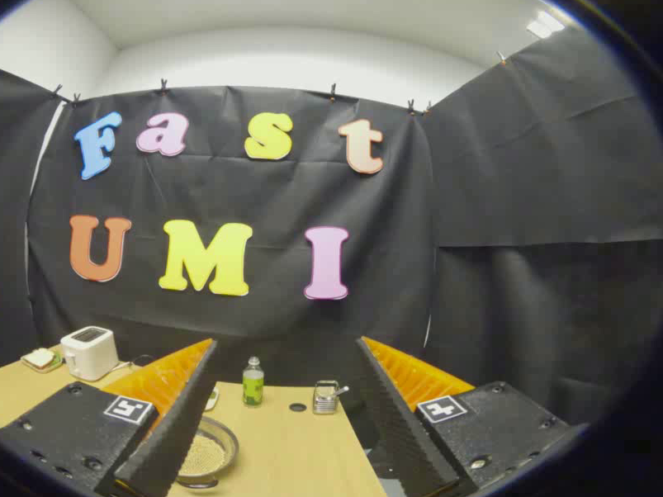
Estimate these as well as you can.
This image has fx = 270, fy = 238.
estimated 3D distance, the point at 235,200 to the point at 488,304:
1030 mm
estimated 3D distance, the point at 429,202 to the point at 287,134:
717 mm
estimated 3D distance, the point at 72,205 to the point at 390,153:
1491 mm
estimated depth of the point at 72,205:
728 mm
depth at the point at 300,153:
1070 mm
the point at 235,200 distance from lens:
986 mm
